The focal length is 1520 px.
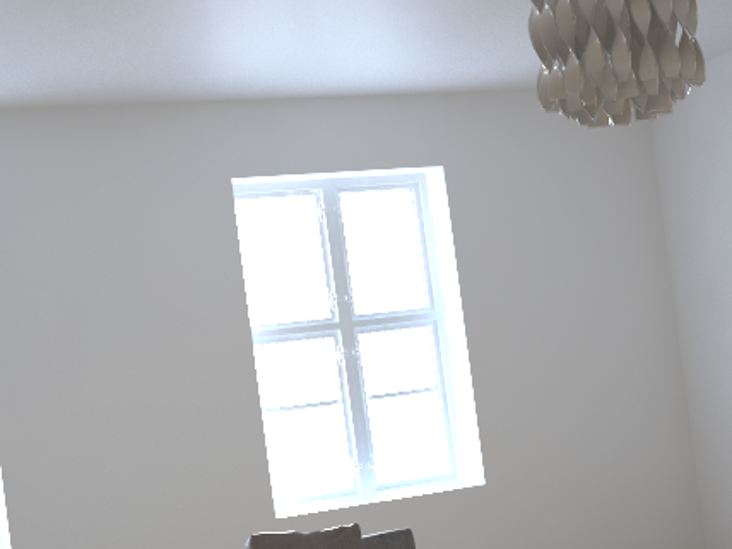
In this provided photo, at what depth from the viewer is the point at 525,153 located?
8373mm

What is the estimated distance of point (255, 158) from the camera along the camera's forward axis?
770 cm

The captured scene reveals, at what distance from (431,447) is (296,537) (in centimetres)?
323

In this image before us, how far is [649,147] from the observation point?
343 inches

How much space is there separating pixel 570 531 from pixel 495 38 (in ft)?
9.08

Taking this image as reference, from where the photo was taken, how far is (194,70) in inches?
273

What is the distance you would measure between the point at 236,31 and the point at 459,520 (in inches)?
116

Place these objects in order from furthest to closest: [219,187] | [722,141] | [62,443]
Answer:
[722,141]
[219,187]
[62,443]

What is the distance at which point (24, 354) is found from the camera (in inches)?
279

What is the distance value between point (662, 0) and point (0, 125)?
4703 mm

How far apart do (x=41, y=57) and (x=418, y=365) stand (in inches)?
111

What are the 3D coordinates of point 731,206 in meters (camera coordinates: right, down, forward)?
(1.96, -0.36, 8.14)

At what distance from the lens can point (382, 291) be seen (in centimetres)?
819

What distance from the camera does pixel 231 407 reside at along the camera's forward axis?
7.48 meters

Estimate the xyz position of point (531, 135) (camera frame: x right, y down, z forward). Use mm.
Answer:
(908, -757, 8401)

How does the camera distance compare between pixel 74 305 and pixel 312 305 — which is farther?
pixel 312 305

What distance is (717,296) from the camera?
27.2ft

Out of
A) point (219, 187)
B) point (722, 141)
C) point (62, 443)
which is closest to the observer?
point (62, 443)

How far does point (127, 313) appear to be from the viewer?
24.0 feet

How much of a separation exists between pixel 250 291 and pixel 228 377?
0.57m

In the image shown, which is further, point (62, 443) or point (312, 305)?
point (312, 305)

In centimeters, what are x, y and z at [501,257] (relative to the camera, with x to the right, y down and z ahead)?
(74, -9, 822)

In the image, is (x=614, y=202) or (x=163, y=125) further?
(x=614, y=202)
